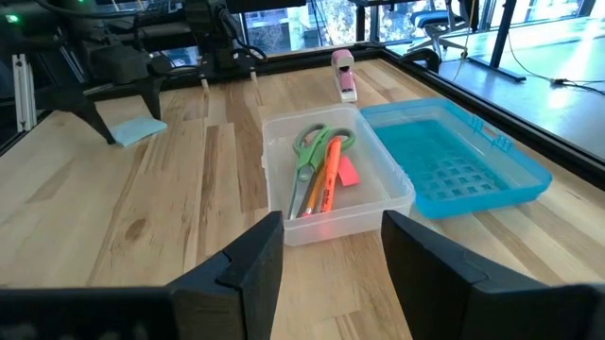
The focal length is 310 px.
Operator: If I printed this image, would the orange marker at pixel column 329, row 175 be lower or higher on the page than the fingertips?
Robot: In the image, the orange marker at pixel column 329, row 175 appears higher than the fingertips.
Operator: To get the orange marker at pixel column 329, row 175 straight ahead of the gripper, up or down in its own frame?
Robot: You'd move down.
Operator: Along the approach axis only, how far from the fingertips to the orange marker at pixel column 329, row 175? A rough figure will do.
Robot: 22 cm more.
